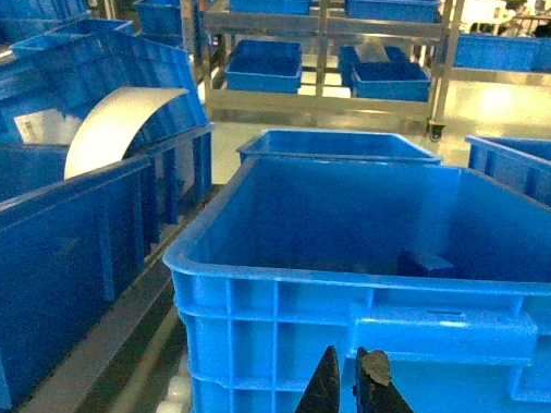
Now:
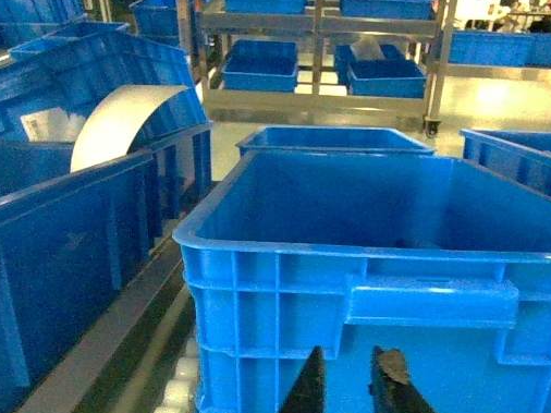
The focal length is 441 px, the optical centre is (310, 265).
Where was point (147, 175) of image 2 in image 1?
[144, 180]
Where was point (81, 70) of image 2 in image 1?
[77, 70]
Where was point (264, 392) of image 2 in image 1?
out of view
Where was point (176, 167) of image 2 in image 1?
[175, 170]
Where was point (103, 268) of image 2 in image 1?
[95, 279]
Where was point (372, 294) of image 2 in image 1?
[378, 327]
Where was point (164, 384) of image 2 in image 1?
[156, 405]
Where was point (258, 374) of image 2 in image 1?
[254, 405]
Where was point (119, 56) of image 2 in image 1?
[117, 56]
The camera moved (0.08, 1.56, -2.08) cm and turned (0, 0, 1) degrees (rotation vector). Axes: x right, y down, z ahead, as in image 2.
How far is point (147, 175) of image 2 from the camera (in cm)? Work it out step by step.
Match in image 1: (144, 180)
Lens distortion: small
With the camera's turn undone = (144, 180) rotated by (0, 0, -1) degrees = (143, 183)
Disparity in y = 183 − 175 = 8 px, too small to triangulate
Estimated depth ≈ 64.0 cm
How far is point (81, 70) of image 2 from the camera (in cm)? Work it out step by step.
Match in image 1: (77, 70)
Lens distortion: small
With the camera's turn undone = (77, 70) rotated by (0, 0, -1) degrees = (74, 74)
Disparity in x = 74 − 81 = -7 px, too small to triangulate
Estimated depth ≈ 62.8 cm
